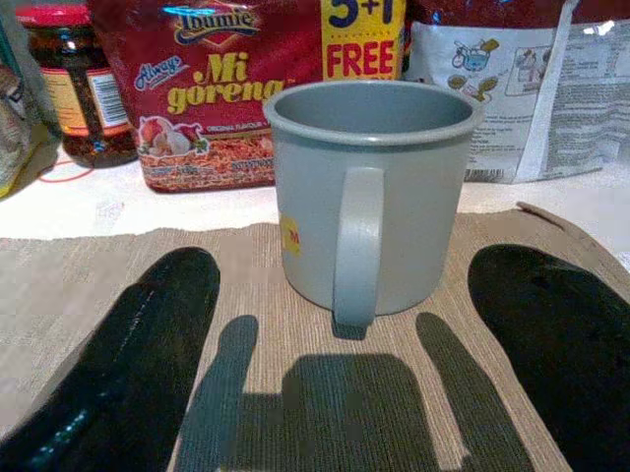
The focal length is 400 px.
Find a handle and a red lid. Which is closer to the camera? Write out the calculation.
Handle: at (359, 238), depth ≈ 11.3 cm
Red lid: at (77, 19), depth ≈ 25.4 cm
Compare the depths: 11.3 < 25.4
Closer: handle
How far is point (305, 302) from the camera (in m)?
0.17
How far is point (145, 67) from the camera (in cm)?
22.4
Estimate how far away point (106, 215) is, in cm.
24.3
